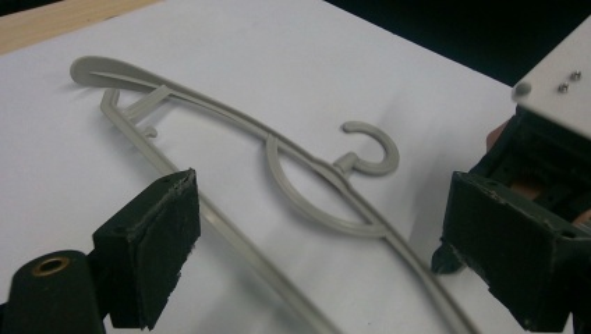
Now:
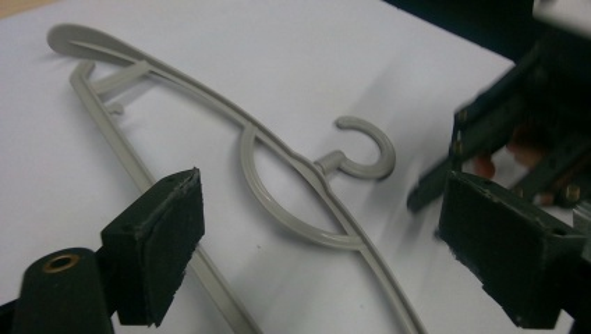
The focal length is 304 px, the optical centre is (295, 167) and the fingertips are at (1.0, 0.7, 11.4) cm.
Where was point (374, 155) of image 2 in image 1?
[380, 153]
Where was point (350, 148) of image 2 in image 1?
[360, 148]
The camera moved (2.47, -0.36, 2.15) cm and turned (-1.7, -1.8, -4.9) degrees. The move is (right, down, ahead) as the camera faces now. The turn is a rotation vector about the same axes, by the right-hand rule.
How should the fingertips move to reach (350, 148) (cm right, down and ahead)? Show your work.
In image 1: (360, 148)
Lens distortion: small
With the camera's turn undone = (360, 148) rotated by (1.7, 1.8, 4.9) degrees = (372, 145)
Disparity in x = 372 − 350 = 22 px
Pixels from centre = 372 − 295 = 77 px
Depth = (focal length × move right − pixels from centre × move ahead) ÷ disparity = (304 × 2.47 − 77 × 2.15) ÷ 22 = (750.88 − 165.55) ÷ 22 = 585.33 ÷ 22 = 26.6 cm
Right of the camera = (x − centre x) × depth ÷ focal length = (350 − 295) × 26.6 ÷ 304 = 4.8 cm
Down from the camera = (y − centre y) × depth ÷ focal length = (148 − 167) × 26.6 ÷ 304 = -1.7 cm
Offset = (right, down, depth) − fingertips = (4.8, -1.7, 26.6) − (1.0, 0.7, 11.4) = (3.8, -2.4, 15.2) cm
Between the fingers? no
